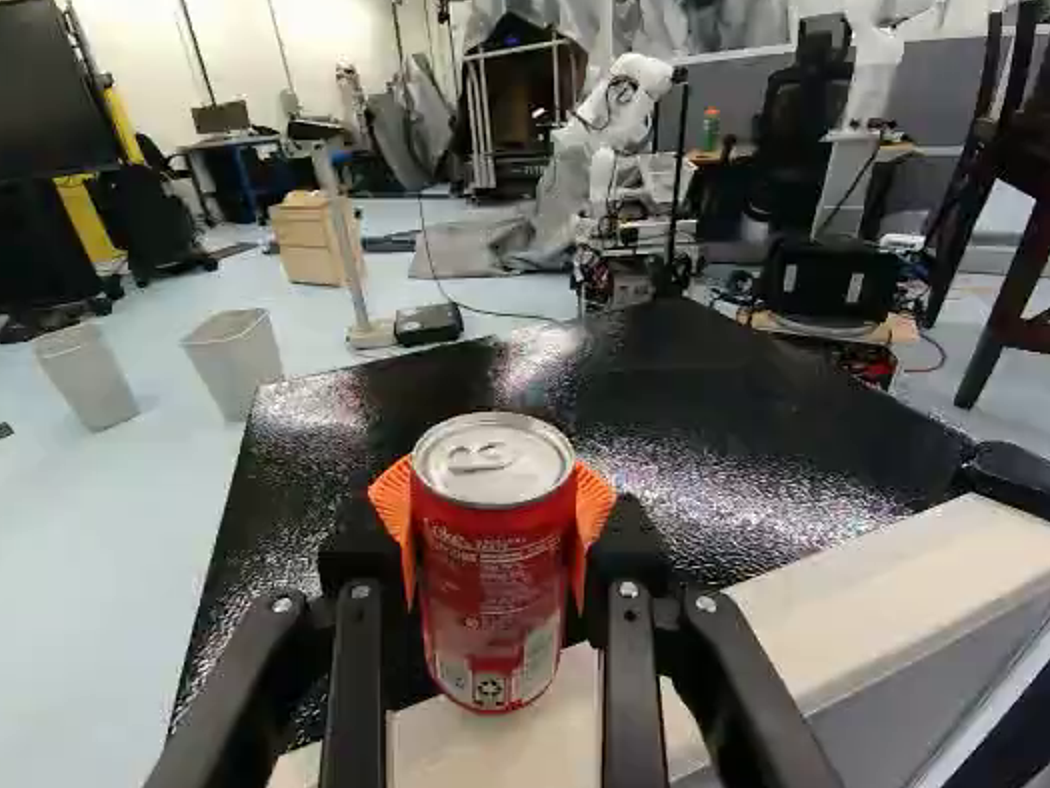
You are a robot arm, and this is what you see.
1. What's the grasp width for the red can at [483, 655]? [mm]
47 millimeters.
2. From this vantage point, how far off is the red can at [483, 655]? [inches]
6.5 inches.
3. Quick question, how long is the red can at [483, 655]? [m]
0.111 meters.
